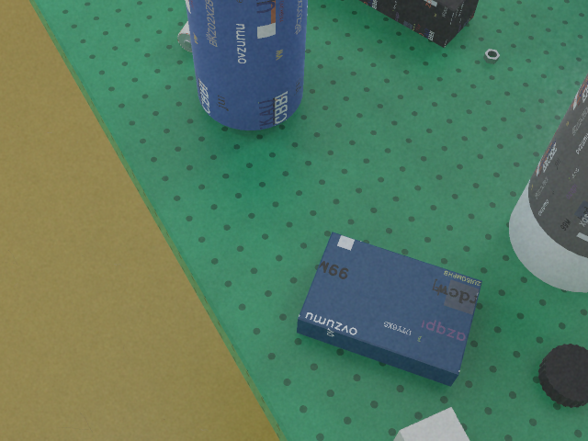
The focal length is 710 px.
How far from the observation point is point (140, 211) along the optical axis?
1.481 metres

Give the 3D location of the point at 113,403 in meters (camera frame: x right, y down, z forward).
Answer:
(-0.322, 0.327, 1.272)

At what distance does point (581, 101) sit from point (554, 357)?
0.465ft

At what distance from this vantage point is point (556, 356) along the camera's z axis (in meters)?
0.387

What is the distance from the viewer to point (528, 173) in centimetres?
46.5

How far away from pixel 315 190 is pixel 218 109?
0.270 feet

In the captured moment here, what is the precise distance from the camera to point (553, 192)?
0.374 metres

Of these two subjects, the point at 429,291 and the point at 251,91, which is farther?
the point at 251,91

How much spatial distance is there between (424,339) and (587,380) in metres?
0.092

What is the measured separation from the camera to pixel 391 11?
1.738 feet

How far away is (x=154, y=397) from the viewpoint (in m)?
1.280

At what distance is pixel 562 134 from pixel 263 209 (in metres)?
0.182

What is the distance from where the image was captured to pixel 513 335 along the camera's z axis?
405 millimetres

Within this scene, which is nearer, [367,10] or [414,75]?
[414,75]

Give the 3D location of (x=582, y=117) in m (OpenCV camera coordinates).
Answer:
(0.137, -0.049, 0.334)

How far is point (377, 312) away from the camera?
15.25 inches

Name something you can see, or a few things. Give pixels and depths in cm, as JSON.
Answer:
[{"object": "cap", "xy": [571, 375], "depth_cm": 38.1}, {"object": "box", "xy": [390, 309], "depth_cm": 38.9}]
